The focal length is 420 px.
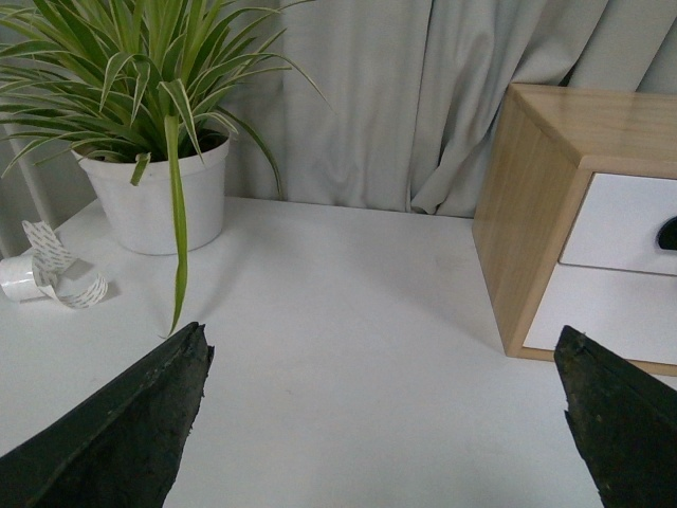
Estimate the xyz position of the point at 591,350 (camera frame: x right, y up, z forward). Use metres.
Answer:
(0.053, -0.019, 0.087)

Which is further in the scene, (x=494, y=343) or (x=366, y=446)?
(x=494, y=343)

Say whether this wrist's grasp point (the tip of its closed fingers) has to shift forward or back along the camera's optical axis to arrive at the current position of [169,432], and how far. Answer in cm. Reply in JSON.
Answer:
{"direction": "back", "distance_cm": 2.0}

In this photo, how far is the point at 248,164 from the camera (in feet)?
2.188

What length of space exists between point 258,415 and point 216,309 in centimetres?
14.5

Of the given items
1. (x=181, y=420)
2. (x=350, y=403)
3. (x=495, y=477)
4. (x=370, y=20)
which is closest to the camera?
(x=181, y=420)

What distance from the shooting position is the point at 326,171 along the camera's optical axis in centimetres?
65.0

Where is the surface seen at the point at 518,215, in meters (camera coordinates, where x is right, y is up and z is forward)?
(0.183, 0.045, 0.426)

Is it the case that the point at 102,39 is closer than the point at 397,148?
Yes

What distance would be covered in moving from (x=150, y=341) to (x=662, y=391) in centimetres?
42.1

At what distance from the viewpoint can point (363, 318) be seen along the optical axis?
462mm

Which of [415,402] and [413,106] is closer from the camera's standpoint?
[415,402]

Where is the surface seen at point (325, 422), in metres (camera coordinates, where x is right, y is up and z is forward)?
(-0.011, -0.135, 0.351)

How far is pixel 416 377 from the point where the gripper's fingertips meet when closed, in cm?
31.3

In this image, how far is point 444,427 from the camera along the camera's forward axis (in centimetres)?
35.2

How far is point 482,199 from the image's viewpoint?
592 mm

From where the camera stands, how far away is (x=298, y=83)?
1.861 feet

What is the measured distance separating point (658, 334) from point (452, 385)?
0.194 m

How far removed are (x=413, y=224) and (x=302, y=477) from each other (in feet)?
1.384

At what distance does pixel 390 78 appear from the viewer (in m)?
0.547

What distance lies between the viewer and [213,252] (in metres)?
0.548

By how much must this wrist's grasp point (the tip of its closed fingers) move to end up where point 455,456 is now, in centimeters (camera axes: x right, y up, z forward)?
(8.3, -13.3, 22.8)

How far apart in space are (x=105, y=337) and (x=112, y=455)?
1.317 feet

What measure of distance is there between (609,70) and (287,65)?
1.313 ft

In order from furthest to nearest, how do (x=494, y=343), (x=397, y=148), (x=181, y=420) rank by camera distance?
(x=397, y=148), (x=494, y=343), (x=181, y=420)

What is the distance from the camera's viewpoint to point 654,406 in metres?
0.071

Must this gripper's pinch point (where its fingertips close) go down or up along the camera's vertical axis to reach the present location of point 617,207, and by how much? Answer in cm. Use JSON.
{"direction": "up", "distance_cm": 6.1}
